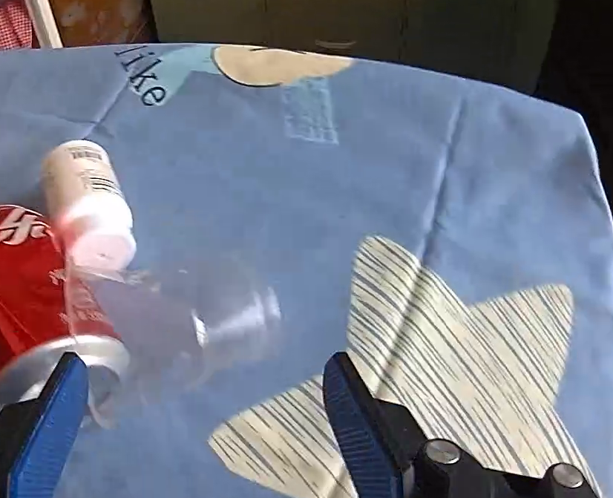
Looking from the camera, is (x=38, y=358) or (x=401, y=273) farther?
(x=401, y=273)

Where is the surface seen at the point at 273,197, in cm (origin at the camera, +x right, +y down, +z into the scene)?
(-2.0, -3.2, 28.6)

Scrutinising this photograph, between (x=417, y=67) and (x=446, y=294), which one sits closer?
(x=446, y=294)

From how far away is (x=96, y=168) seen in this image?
0.786ft

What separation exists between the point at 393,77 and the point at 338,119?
0.064 m

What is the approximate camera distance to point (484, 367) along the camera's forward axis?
221 millimetres

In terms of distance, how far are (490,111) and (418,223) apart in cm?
12.7

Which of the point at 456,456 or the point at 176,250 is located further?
the point at 176,250

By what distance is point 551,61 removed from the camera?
1.120m

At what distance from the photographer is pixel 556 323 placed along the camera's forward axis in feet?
0.782

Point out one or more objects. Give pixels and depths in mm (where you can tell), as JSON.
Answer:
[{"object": "tabletop", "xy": [468, 179], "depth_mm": 303}, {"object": "crushed red aluminium drink can", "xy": [30, 297], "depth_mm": 154}, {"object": "white plastic bottle", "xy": [90, 201], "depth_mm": 220}, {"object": "clear plastic bottle", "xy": [208, 312]}]

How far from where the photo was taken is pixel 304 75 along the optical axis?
34.1 cm

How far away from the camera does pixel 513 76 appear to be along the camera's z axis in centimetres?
140.5

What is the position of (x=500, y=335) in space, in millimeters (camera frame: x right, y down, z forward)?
(109, 46, 233)

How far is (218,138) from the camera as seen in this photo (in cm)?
32.0

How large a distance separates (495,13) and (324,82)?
4.381ft

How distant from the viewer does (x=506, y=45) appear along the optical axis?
1.398 m

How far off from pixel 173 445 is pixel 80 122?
27.0 cm
